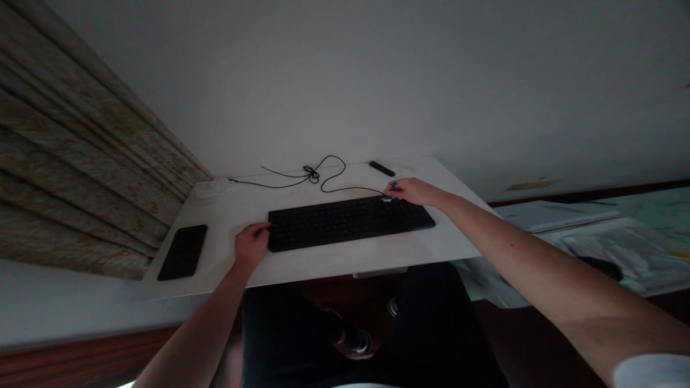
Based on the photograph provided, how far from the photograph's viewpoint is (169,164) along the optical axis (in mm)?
444

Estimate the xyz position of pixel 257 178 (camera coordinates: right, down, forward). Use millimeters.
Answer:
(-301, -72, 588)

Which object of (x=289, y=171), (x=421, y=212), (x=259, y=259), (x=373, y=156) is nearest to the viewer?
(x=259, y=259)

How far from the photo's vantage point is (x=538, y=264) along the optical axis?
26.2 centimetres

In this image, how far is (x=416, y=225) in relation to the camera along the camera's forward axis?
48.8 centimetres

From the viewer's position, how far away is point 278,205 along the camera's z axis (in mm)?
516

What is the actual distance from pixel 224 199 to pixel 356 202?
1.320 feet

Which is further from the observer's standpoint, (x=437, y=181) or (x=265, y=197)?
(x=437, y=181)

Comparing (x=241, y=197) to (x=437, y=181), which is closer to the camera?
(x=241, y=197)

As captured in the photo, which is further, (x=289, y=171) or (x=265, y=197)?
(x=289, y=171)

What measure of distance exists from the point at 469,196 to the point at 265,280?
0.598 m

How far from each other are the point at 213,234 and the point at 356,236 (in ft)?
1.218

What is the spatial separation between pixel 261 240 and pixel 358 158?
1.542 ft

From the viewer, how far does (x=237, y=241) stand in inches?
15.09

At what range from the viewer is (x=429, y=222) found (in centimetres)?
49.7

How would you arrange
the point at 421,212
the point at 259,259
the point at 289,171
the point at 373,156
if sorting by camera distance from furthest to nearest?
the point at 373,156 → the point at 289,171 → the point at 421,212 → the point at 259,259

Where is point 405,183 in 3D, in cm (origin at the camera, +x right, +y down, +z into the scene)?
(13.1, -3.2, 42.0)

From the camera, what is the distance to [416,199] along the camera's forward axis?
1.344 feet

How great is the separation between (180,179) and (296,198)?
37.1cm

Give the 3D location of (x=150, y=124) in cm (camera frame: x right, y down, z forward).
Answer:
(-45.0, -21.3, 35.4)

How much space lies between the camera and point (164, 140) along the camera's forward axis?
0.409m

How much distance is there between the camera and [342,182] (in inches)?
23.59

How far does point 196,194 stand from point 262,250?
367 millimetres
